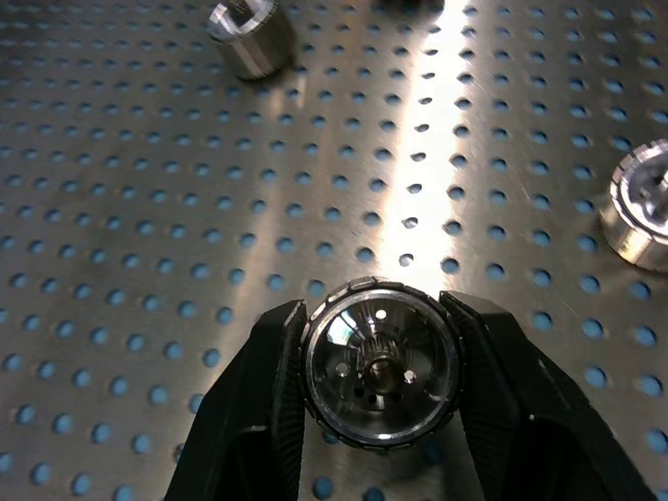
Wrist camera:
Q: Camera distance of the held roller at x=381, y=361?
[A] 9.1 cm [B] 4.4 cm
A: A
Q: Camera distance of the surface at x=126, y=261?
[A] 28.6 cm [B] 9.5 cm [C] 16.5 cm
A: C
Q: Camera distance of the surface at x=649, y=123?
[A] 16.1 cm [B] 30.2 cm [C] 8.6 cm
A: A
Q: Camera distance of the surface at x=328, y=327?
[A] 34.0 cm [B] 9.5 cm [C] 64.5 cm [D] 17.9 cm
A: B
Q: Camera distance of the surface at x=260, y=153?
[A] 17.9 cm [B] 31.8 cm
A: A
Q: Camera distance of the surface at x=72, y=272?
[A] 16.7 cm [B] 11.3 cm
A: A
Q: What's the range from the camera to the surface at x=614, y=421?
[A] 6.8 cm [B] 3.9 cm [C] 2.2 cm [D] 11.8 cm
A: D
